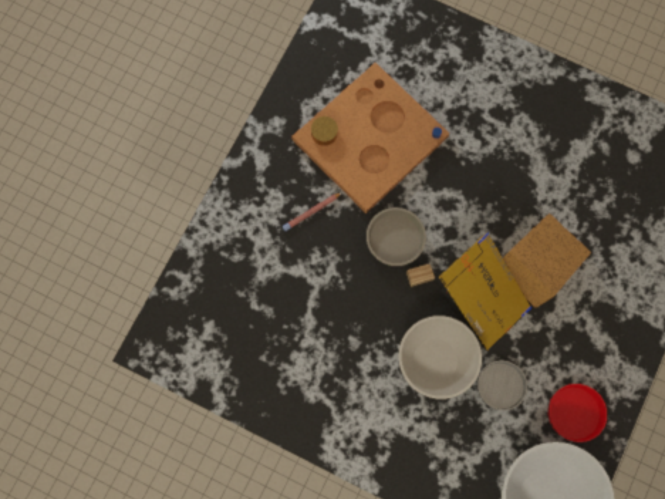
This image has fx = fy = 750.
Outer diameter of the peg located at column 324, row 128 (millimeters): 41
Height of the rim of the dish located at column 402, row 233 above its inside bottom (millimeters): 15
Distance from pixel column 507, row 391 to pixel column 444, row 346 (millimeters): 114
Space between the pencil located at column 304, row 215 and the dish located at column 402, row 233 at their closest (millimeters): 66
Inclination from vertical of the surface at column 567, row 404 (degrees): 90
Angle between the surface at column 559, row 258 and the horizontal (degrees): 38
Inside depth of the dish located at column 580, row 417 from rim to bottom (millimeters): 18
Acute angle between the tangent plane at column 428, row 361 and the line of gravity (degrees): 90
